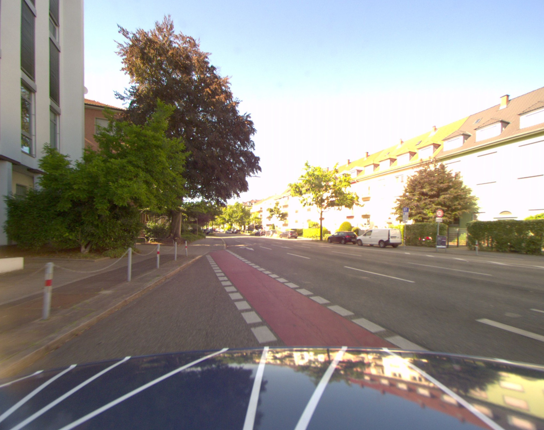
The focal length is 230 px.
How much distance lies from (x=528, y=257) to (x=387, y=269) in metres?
13.1

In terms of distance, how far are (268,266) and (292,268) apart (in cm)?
122

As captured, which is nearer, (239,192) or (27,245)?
(27,245)

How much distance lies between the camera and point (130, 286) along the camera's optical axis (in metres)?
6.17

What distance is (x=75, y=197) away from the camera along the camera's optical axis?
7.97 m

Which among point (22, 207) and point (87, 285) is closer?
point (87, 285)

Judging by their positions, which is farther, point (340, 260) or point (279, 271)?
point (340, 260)

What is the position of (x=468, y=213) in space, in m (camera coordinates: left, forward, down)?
(-21.38, 25.66, -0.06)

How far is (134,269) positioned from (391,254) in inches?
563

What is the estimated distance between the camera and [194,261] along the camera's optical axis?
1142cm

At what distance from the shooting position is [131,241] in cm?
1256

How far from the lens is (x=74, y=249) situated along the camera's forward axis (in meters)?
9.75

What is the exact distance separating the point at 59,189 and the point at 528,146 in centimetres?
3406

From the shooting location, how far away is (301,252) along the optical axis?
1569 centimetres

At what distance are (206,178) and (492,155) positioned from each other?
2819cm

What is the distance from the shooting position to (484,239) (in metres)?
18.2

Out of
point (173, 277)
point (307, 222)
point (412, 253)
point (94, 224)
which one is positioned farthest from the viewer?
point (307, 222)

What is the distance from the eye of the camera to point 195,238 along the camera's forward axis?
27.3 m

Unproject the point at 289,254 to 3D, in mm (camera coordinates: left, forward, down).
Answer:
(-1100, 14759, 2577)

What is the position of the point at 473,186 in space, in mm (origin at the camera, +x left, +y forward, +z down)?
(-21545, 25452, -2913)

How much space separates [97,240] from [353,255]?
1361 cm

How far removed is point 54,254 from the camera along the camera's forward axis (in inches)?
416

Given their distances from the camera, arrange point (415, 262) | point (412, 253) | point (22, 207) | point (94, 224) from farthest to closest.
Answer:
point (412, 253)
point (415, 262)
point (94, 224)
point (22, 207)
